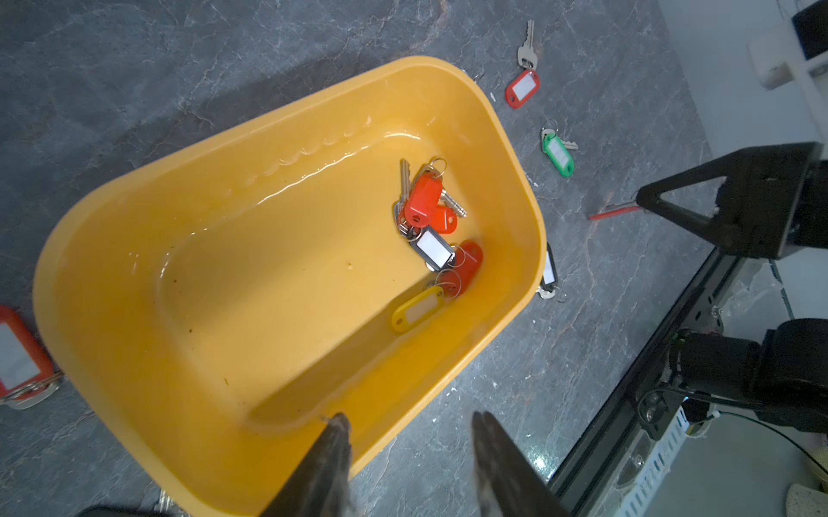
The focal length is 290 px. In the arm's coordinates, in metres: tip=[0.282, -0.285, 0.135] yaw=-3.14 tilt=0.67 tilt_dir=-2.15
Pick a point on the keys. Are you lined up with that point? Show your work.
Keys: at (424, 200)
Going straight down, the gripper lands at: (342, 349)
Error right in the picture ≈ 0.059 m
Error up in the picture ≈ 0.105 m
Picture right, in the arm's axes = (cos(yaw), sin(yaw)) = (cos(-3.14), sin(-3.14)) = (-1.000, -0.002)
Picture up, in the arm's axes = (-sin(yaw), cos(yaw)) = (0.002, -1.000)
Move = error right × picture right + error up × picture up = 0.059 × (-1.000, -0.002) + 0.105 × (0.002, -1.000) = (-0.059, -0.105) m
Target = tip + move = (0.282, -0.285) + (-0.059, -0.105) = (0.223, -0.390) m
Length of the move = √((-0.059)² + (-0.105)²) = 0.120 m
Lined up (within 0.02 m)? 0.120 ≥ 0.02, so no
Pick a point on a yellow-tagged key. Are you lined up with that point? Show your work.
Yellow-tagged key: at (417, 309)
Going straight down, the gripper lands at: (342, 349)
Error right in the picture ≈ 0.056 m
Error up in the picture ≈ 0.026 m
Picture right, in the arm's axes = (cos(yaw), sin(yaw)) = (cos(-3.14), sin(-3.14)) = (-1.000, -0.002)
Picture up, in the arm's axes = (-sin(yaw), cos(yaw)) = (0.002, -1.000)
Move = error right × picture right + error up × picture up = 0.056 × (-1.000, -0.002) + 0.026 × (0.002, -1.000) = (-0.056, -0.026) m
Target = tip + move = (0.282, -0.285) + (-0.056, -0.026) = (0.226, -0.311) m
Length of the move = √((-0.056)² + (-0.026)²) = 0.062 m
Lined up (within 0.02 m)? 0.062 ≥ 0.02, so no
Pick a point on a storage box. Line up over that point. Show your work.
Storage box: at (112, 269)
Going straight down, the gripper lands at: (342, 349)
Error right in the picture ≈ -0.113 m
Error up in the picture ≈ 0.050 m
Picture right, in the arm's axes = (cos(yaw), sin(yaw)) = (cos(-3.14), sin(-3.14)) = (-1.000, -0.002)
Picture up, in the arm's axes = (-sin(yaw), cos(yaw)) = (0.002, -1.000)
Move = error right × picture right + error up × picture up = -0.113 × (-1.000, -0.002) + 0.050 × (0.002, -1.000) = (0.113, -0.050) m
Target = tip + move = (0.282, -0.285) + (0.113, -0.050) = (0.395, -0.335) m
Length of the move = √(0.113² + (-0.050)²) = 0.124 m
Lined up before moving (within 0.02 m)? 0.124 ≥ 0.02, so no
